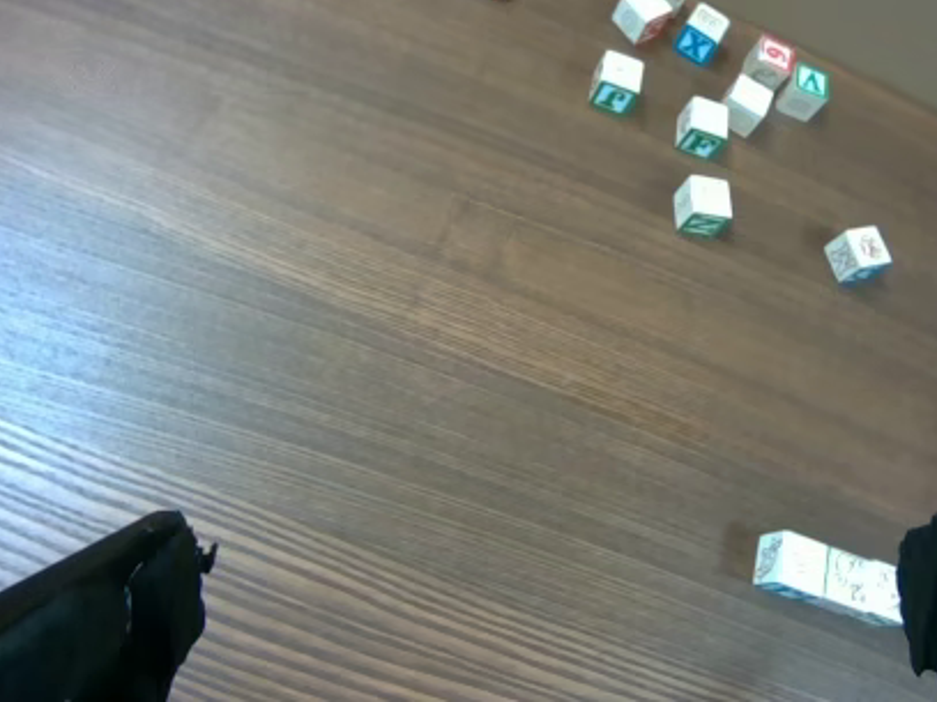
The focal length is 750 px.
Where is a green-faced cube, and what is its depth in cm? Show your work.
Pixel: (703, 196)
Edges: (703, 176), (703, 235)
Apparent span = 235 - 176 = 59 px
True span ~ 4.2 cm
Distance = focal length * true span / apparent span = 750 * 4.2 / 59 = 53.4 cm
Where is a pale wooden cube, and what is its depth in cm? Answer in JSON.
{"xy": [749, 100], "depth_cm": 57.6}
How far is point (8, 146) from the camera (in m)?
0.420
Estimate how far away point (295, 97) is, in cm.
49.1
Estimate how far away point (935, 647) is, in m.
0.094
